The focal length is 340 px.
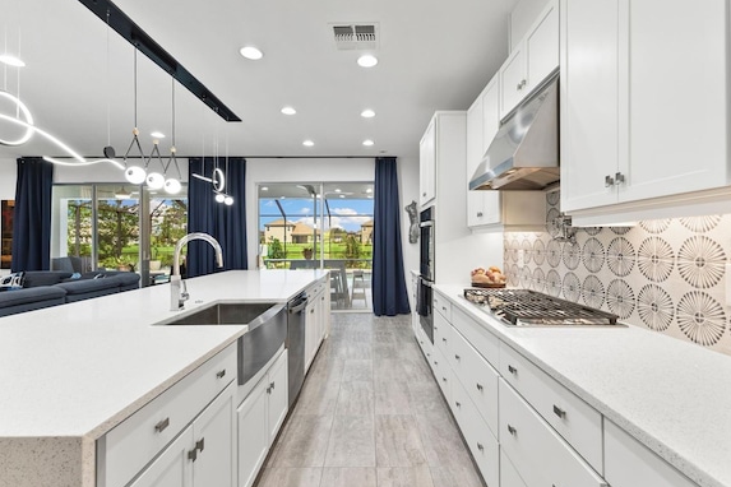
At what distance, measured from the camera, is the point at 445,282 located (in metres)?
3.04

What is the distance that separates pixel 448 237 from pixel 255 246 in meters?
4.14

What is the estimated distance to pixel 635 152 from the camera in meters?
1.10

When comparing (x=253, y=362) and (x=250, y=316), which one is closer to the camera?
(x=253, y=362)

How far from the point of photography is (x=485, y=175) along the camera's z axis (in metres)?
2.00

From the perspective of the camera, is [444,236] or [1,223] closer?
[444,236]

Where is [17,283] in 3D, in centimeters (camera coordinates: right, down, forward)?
(-537, 62, 521)

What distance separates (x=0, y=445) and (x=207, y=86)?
3343 mm

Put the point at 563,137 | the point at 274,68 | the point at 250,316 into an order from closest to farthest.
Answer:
1. the point at 563,137
2. the point at 250,316
3. the point at 274,68

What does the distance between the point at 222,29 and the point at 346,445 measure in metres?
2.94

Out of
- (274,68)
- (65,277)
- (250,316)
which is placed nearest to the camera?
(250,316)

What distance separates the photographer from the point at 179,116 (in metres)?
4.12

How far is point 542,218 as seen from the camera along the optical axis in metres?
2.32

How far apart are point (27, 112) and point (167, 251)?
211 inches

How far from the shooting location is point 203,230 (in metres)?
5.93

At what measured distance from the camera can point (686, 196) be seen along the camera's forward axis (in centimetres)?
95

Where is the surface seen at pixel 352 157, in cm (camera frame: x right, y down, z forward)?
(-23, -154, 598)

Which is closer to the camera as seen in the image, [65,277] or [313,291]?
[313,291]

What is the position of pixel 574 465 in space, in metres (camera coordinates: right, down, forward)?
(0.58, 0.62, 0.93)

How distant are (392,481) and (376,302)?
4060mm

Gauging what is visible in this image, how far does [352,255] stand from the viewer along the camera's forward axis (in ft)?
20.5

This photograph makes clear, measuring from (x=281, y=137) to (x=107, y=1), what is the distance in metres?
2.79

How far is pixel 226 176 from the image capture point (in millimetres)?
5983
